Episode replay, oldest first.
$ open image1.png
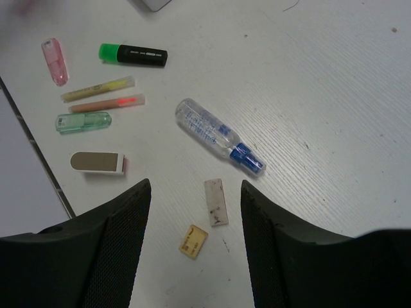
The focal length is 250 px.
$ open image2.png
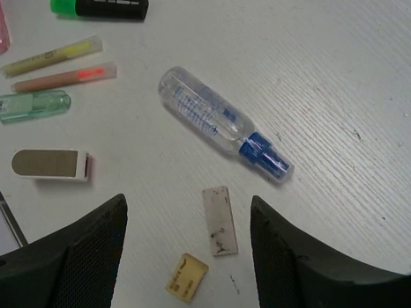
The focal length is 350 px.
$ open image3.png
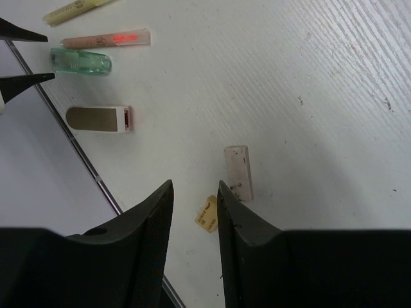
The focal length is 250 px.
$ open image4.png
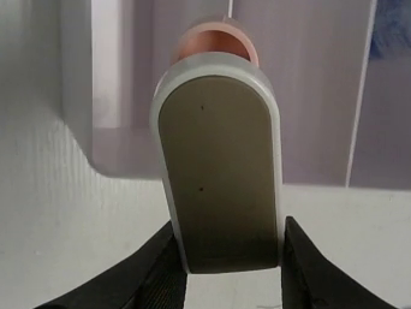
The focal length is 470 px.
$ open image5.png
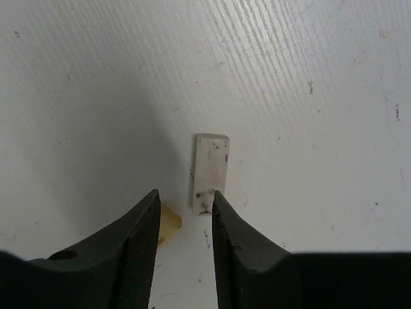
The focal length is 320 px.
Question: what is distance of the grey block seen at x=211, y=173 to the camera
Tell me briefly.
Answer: 8.0 inches.

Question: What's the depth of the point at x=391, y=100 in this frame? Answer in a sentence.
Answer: It's roughly 8.1 inches from the lens.

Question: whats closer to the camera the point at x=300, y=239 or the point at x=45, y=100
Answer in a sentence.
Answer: It looks like the point at x=45, y=100 is nearer.

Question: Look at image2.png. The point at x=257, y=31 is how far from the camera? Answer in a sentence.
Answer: The camera is 12.3 inches from the point at x=257, y=31.

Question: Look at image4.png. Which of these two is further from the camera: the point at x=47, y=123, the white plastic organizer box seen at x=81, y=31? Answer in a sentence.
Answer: It would be the point at x=47, y=123.

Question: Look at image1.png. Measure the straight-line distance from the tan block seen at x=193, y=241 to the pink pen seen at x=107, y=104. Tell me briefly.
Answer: Around 9.0 inches.

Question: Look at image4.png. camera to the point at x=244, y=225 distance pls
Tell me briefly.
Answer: About 4.7 inches from the camera.

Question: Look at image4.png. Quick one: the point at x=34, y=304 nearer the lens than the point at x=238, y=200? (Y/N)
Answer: N

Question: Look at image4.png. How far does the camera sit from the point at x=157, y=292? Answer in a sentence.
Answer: It's about 3.4 inches away.

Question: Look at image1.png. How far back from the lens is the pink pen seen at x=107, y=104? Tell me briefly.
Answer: Maybe 14.3 inches.

